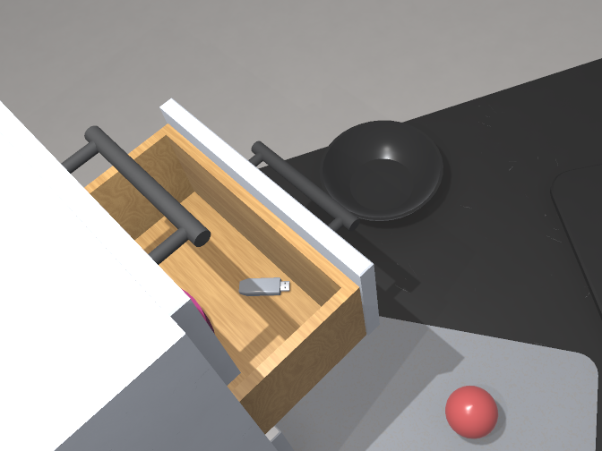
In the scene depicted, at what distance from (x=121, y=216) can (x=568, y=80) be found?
1.710 feet

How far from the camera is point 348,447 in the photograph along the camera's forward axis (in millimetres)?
557

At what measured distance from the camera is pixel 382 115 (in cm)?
174.7

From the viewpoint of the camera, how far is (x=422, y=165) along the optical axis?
684mm

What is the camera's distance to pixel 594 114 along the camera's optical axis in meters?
0.70

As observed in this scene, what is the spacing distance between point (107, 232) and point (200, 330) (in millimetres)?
61

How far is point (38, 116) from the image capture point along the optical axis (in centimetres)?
193.1

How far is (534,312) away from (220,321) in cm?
29.6

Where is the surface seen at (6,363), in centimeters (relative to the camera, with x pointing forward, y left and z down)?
(24.7, 11.2, 5.3)

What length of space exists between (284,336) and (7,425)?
0.859ft

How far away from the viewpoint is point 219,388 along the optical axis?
29.4 cm

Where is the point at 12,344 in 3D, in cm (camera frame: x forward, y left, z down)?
(25.1, 11.2, 4.6)

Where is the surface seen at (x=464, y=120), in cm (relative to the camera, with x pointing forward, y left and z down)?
(72.4, -18.3, -11.8)

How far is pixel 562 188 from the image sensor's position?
25.59 inches

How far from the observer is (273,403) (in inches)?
16.57

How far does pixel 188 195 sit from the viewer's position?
21.94 inches
